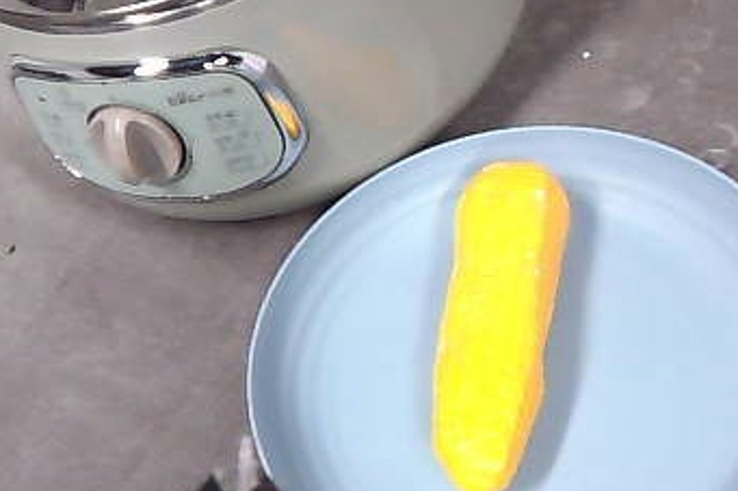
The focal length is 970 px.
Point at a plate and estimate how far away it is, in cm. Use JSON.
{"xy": [697, 442], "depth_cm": 33.0}
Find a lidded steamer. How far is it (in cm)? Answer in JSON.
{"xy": [397, 31], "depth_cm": 36.4}
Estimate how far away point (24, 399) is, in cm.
44.3
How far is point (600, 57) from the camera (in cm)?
43.3
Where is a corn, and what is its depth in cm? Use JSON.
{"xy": [496, 325], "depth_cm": 34.0}
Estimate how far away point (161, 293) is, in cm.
44.9
